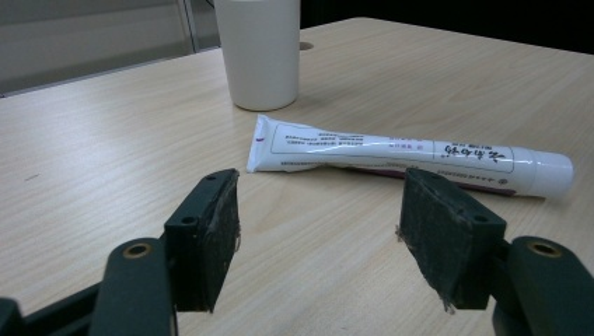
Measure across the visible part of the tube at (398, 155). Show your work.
Physical size: about 19.8 cm
Edges: (251, 143), (574, 171)
Size in pixels = sqrt((574 - 251)^2 + (171 - 143)^2) = 324 px
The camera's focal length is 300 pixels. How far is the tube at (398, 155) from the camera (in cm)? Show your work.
Distance = focal length * physical size / size in pixels = 300 * 19.8 / 324 = 18.3 cm
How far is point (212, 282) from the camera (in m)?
0.074
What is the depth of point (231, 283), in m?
0.146
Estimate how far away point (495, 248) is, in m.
0.068
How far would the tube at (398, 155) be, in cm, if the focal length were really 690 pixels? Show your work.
Distance = focal length * physical size / size in pixels = 690 * 19.8 / 324 = 42.2 cm
